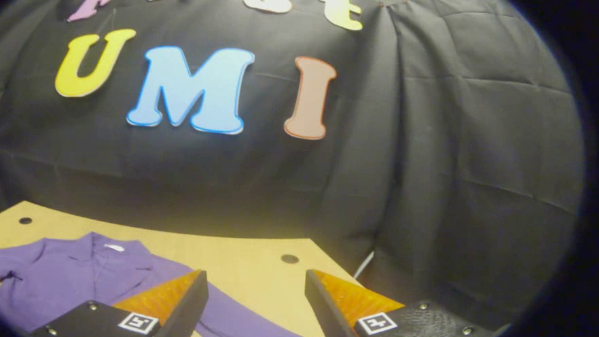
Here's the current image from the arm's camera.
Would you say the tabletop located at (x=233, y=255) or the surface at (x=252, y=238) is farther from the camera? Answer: the surface at (x=252, y=238)
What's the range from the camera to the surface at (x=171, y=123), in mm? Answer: Roughly 438 millimeters from the viewpoint.
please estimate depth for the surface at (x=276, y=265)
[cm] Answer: 49.1 centimeters or so.
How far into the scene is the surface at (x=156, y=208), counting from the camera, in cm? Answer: The camera is 46.2 centimeters from the surface at (x=156, y=208).
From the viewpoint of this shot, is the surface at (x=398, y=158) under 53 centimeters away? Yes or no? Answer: No.
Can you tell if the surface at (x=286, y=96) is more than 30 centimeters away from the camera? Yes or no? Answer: Yes.
